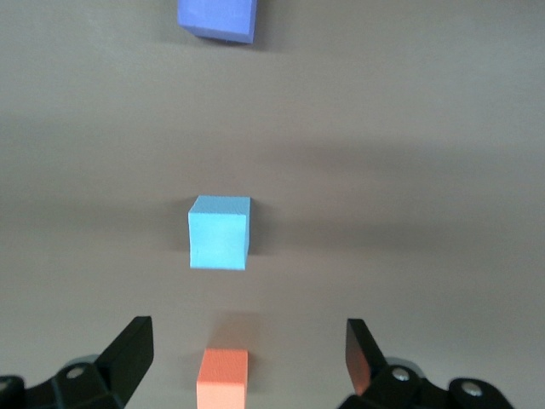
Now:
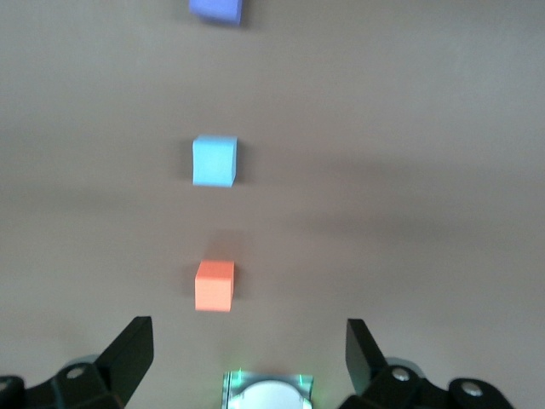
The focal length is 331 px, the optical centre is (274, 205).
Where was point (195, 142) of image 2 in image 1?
[191, 214]
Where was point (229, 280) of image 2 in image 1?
[242, 385]
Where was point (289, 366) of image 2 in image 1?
out of view
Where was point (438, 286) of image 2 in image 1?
[517, 375]
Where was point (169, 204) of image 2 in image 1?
[160, 281]
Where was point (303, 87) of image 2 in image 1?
[343, 126]
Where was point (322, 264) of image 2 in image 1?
hidden
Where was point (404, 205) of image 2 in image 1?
[475, 277]
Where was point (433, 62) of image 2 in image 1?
[530, 87]
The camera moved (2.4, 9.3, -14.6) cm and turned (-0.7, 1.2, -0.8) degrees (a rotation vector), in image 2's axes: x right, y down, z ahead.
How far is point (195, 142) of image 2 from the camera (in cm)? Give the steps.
Match in image 1: (191, 214)
Lens distortion: small
Without the rotation = (191, 214) rotated by (0.7, -1.2, 0.8) degrees = (184, 209)
Parallax in y = 209 - 142 = 67 px
Pixels from centre = 209 - 205 = 4 px
Depth = (focal length · move down - pixels from centre · move ahead) / parallax = (331 · 9.3 - 4 · (-14.6)) / 67 = (3078.3 - (-58.4)) / 67 = 3136.7 / 67 = 46.8 cm
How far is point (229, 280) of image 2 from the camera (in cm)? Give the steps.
Match in image 1: (242, 385)
Lens distortion: small
Without the rotation = (242, 385) rotated by (0.7, -1.2, 0.8) degrees = (233, 380)
Parallax in y = 380 - 280 = 100 px
Pixels from centre = 380 - 205 = 175 px
Depth = (focal length · move down - pixels from centre · move ahead) / parallax = (331 · 9.3 - 175 · (-14.6)) / 100 = (3078.3 - (-2555)) / 100 = 5633.3 / 100 = 56.3 cm
